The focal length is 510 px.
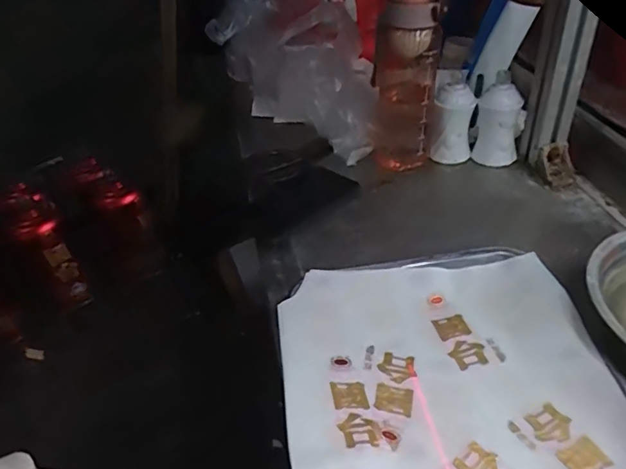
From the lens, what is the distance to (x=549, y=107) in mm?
631

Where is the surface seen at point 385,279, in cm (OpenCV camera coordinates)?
(7.5, 4.6, 52.1)

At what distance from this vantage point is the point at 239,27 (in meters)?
0.82

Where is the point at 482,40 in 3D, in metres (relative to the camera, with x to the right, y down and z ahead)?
(0.280, -0.322, 0.844)

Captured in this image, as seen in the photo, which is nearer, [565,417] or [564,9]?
[565,417]

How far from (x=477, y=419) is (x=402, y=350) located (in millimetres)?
86

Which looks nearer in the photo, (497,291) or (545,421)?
(545,421)

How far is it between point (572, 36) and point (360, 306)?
15.46 inches

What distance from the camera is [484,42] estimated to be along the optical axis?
33.02 inches

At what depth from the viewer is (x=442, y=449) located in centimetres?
39.3

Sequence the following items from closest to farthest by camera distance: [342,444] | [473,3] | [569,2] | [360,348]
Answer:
[342,444] < [360,348] < [569,2] < [473,3]

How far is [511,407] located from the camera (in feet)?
1.36

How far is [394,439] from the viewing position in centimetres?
39.8

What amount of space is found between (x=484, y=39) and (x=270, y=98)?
36.6 cm

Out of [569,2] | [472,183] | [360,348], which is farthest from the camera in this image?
[472,183]

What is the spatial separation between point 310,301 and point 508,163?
37.9 centimetres

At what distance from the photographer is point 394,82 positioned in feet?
2.25

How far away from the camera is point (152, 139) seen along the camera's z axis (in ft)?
3.52

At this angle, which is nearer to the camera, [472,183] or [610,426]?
[610,426]

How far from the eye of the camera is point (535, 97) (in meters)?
0.64

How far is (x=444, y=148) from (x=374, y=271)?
0.866 feet

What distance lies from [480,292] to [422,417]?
15.3cm

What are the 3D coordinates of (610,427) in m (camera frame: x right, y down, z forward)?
(0.229, 0.148, 0.391)
